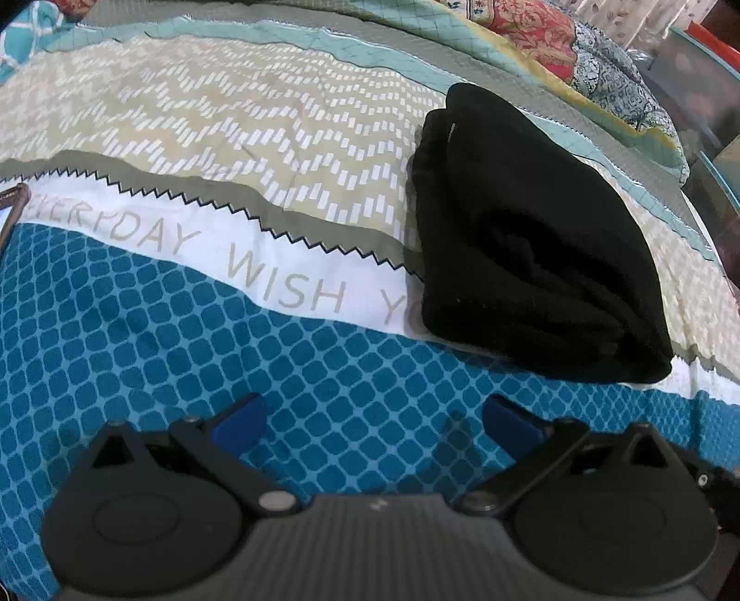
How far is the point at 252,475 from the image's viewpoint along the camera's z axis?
2.70 inches

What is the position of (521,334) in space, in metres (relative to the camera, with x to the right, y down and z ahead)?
(0.066, 0.008, 0.152)

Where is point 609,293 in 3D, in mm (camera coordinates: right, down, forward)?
(125, -13, 157)

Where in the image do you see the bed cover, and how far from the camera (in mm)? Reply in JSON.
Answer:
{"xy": [231, 138], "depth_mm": 182}

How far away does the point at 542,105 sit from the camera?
16.84 inches

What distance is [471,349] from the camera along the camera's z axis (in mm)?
177

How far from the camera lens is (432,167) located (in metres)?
0.209

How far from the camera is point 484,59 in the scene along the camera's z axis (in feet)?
1.373

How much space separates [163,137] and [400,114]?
0.197 m

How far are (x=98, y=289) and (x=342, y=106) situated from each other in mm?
231

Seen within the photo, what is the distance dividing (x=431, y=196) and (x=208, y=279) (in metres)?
0.130

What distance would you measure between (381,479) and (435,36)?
0.574 m

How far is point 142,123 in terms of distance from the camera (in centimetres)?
16.5

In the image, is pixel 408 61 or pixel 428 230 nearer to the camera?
pixel 428 230

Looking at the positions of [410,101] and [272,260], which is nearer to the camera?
[272,260]

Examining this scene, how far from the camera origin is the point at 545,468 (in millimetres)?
68

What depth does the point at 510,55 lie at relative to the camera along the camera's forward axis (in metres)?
0.416

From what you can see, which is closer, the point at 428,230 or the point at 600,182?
the point at 428,230
